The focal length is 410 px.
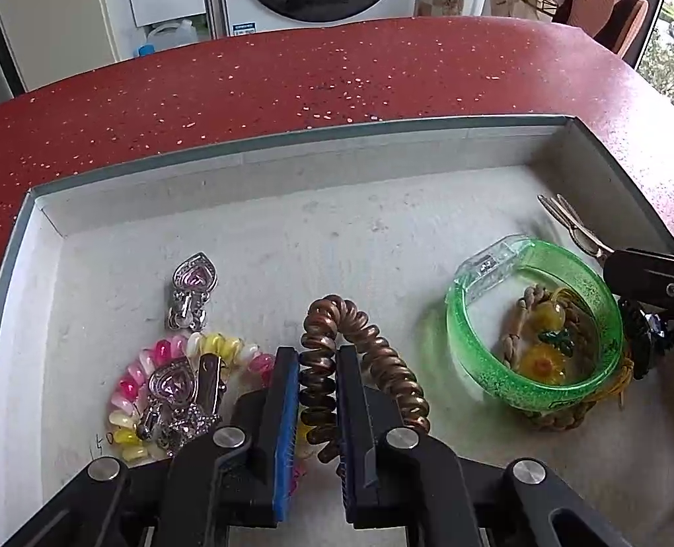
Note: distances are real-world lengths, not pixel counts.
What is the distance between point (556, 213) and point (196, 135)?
8.13 inches

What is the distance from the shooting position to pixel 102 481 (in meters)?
0.062

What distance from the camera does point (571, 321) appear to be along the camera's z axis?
14.6 centimetres

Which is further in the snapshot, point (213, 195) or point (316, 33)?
point (316, 33)

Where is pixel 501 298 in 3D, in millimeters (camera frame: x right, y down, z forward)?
(69, 11, 161)

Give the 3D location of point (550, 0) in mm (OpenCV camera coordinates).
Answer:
(511, -627, 700)

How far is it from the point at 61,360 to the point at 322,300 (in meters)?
0.111

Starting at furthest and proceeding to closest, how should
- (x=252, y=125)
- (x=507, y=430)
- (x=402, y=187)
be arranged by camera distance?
(x=252, y=125) > (x=402, y=187) > (x=507, y=430)

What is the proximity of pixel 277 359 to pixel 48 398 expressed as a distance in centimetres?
10.2

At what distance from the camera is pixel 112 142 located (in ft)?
0.712

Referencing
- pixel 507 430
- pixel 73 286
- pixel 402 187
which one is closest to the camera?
pixel 507 430

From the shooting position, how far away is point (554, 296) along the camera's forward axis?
0.151 metres

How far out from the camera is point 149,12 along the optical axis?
903 millimetres

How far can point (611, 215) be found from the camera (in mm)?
178

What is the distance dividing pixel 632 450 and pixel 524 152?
0.533 feet

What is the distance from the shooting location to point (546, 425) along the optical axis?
0.126 metres

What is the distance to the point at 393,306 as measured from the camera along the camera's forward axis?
158 millimetres

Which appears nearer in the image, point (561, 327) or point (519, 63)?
point (561, 327)

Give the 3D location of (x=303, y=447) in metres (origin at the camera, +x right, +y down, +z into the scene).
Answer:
(-0.010, 0.057, 0.124)

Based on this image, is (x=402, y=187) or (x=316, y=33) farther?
(x=316, y=33)

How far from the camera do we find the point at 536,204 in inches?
7.69

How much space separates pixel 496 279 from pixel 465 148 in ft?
0.242

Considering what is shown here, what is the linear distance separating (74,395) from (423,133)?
0.189 m
